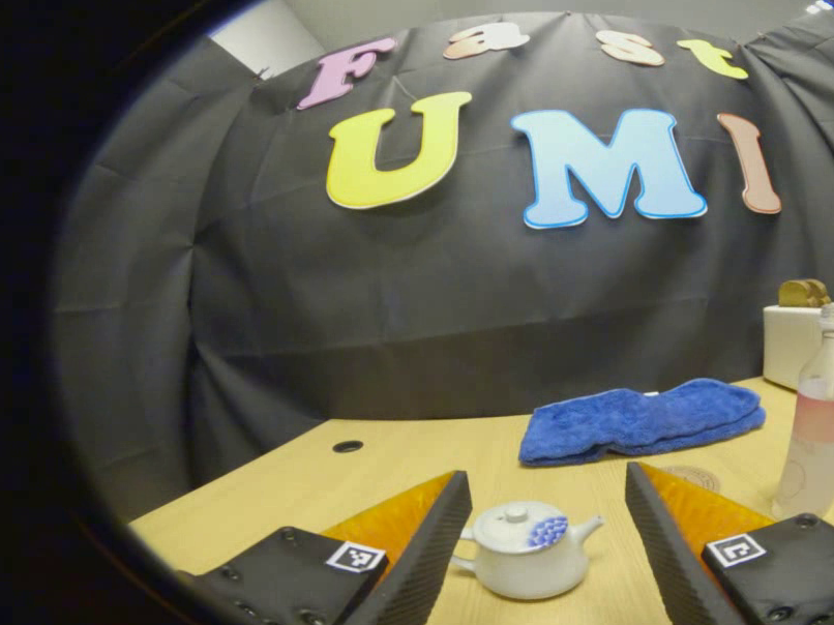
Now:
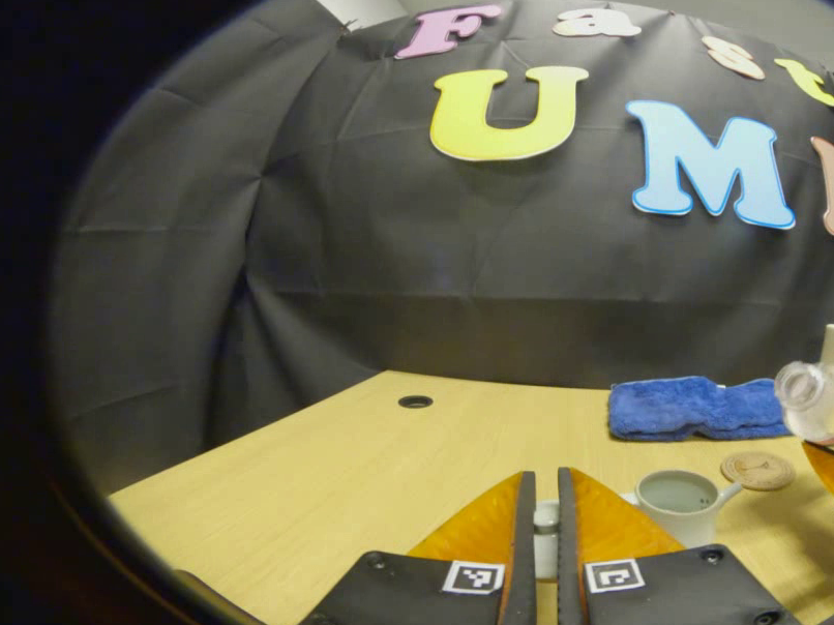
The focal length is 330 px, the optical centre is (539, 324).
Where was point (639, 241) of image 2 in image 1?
[538, 260]
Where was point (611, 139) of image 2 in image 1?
[500, 159]
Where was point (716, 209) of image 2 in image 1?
[615, 211]
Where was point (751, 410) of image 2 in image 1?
[671, 420]
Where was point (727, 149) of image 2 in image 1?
[621, 146]
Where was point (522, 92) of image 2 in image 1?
[408, 128]
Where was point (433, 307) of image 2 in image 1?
[354, 355]
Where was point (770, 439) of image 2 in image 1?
[699, 448]
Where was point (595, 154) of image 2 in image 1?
[486, 178]
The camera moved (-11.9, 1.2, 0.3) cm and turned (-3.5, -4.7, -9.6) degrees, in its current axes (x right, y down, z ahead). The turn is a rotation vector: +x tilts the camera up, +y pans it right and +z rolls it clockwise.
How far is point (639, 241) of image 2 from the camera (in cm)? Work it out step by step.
Same point in image 1: (538, 260)
Lens distortion: too large to triangulate
Depth by eye: about 58.3 cm
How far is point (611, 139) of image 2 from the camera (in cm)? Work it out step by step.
Same point in image 1: (500, 159)
Lens distortion: too large to triangulate
Depth by eye: about 56.8 cm
